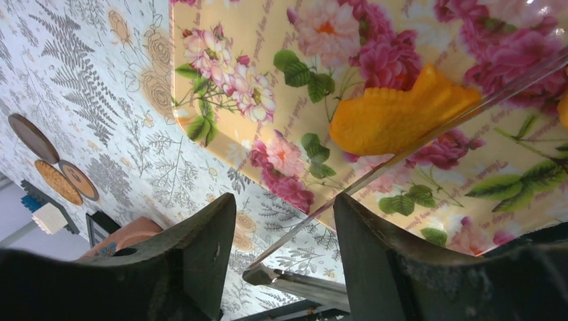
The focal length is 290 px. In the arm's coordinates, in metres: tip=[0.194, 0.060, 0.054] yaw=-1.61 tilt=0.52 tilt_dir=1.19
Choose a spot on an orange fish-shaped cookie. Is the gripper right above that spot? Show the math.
Orange fish-shaped cookie: at (381, 120)
Where the gripper would land: (321, 148)
Error right in the picture ≈ 0.033 m
Error up in the picture ≈ 0.037 m
Picture right, in the arm's axes = (cos(yaw), sin(yaw)) = (cos(-1.61), sin(-1.61)) = (-0.039, -0.999)
Picture up, in the arm's axes = (-sin(yaw), cos(yaw)) = (0.999, -0.039)
Move = error right · picture right + error up · picture up = 0.033 · (-0.039, -0.999) + 0.037 · (0.999, -0.039) = (0.036, -0.034) m
Target = tip + move = (0.194, 0.060) + (0.036, -0.034) = (0.230, 0.026) m
Length of the move = √(0.036² + (-0.034)²) = 0.050 m
Lined up (within 0.02 m)? 0.050 ≥ 0.02, so no
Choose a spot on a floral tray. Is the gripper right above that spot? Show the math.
Floral tray: at (274, 58)
Where the gripper would land: (321, 148)
Error right in the picture ≈ -0.031 m
Error up in the picture ≈ 0.052 m
Picture right, in the arm's axes = (cos(yaw), sin(yaw)) = (cos(-1.61), sin(-1.61)) = (-0.039, -0.999)
Picture up, in the arm's axes = (-sin(yaw), cos(yaw)) = (0.999, -0.039)
Move = error right · picture right + error up · picture up = -0.031 · (-0.039, -0.999) + 0.052 · (0.999, -0.039) = (0.053, 0.029) m
Target = tip + move = (0.194, 0.060) + (0.053, 0.029) = (0.247, 0.089) m
Length of the move = √(0.053² + 0.029²) = 0.060 m
Lined up (within 0.02 m)? 0.060 ≥ 0.02, so no
